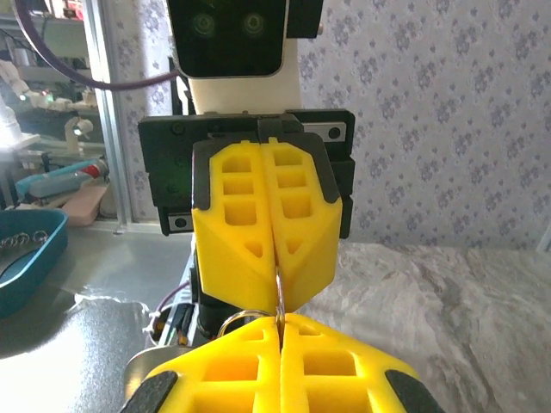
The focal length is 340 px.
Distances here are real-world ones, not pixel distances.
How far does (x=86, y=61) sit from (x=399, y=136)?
26.89 inches

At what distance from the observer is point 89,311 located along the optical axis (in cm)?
52.1

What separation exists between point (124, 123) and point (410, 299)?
65.0cm

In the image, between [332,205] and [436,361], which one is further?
[436,361]

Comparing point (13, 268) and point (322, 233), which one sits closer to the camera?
point (322, 233)

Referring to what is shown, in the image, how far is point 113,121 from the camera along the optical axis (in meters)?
0.66

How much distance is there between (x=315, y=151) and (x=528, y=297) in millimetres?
693

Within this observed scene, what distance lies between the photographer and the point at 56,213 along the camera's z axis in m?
0.66

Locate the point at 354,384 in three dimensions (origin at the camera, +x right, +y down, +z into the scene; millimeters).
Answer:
(14, 32, 60)

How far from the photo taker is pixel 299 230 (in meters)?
0.10

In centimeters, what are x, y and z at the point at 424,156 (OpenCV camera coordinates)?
(31.9, -10.9, 72.1)

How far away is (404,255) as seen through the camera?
0.72 metres

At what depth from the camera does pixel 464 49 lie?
62.8cm

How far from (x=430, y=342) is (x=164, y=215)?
19.38 inches

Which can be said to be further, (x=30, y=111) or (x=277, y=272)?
(x=30, y=111)

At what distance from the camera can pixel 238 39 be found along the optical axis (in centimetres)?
12.2

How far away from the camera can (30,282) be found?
0.52 meters
